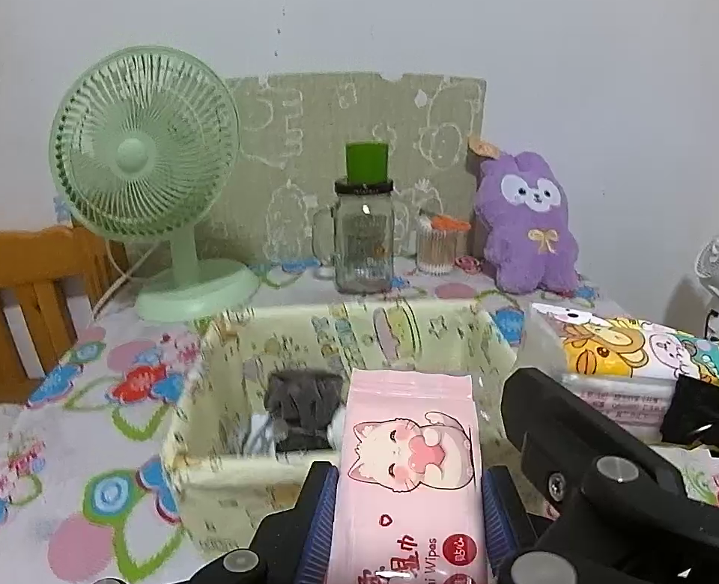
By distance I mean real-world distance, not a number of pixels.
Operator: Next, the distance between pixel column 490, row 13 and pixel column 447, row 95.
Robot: About 6.0 inches apart.
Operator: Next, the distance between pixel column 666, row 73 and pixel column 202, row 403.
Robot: About 33.2 inches apart.
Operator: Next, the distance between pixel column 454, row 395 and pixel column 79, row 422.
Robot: About 14.8 inches apart.
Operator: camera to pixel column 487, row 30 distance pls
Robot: 23.2 inches.
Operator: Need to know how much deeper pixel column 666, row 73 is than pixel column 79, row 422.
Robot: Depth difference is 9.8 inches.
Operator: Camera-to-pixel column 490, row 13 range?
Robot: The camera is 22.7 inches from pixel column 490, row 13.
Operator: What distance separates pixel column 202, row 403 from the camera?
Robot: I'd estimate 9.8 inches.
